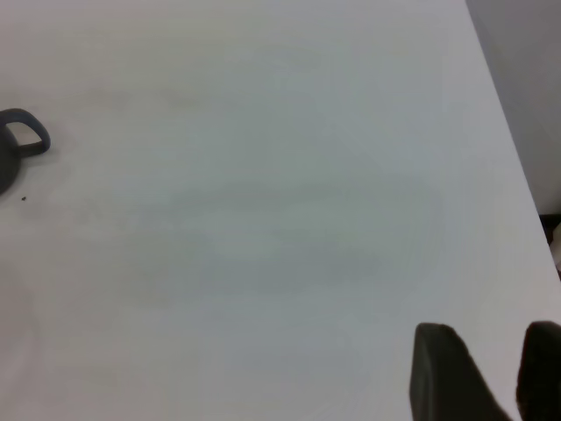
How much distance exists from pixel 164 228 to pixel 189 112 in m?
0.155

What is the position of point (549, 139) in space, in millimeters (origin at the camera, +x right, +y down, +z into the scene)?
(609, -170, 1199)

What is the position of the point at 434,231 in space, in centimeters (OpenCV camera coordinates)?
(16.4, 1.7, 55.3)

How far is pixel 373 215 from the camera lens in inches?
22.01

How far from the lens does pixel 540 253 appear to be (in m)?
0.546

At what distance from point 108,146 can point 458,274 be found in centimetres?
39.1

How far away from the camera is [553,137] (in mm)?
1197

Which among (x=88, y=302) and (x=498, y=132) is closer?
(x=88, y=302)

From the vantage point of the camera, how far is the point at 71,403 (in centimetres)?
44.9

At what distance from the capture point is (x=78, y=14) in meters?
0.694

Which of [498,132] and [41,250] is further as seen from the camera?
[498,132]

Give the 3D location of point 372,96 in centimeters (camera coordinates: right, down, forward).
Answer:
(11.6, -14.4, 64.6)

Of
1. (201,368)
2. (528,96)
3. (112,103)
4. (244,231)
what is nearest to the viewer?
(201,368)

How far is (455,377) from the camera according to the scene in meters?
0.096

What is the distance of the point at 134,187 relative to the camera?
562mm

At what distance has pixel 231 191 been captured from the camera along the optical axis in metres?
0.566

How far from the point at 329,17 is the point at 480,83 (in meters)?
0.215

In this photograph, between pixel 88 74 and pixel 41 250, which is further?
pixel 88 74

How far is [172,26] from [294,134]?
0.754 feet

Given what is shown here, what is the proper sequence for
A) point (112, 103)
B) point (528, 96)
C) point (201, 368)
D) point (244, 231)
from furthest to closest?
point (528, 96)
point (112, 103)
point (244, 231)
point (201, 368)

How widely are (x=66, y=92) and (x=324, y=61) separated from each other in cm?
31.3

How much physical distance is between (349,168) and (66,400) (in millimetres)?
357

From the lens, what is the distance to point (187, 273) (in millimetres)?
515
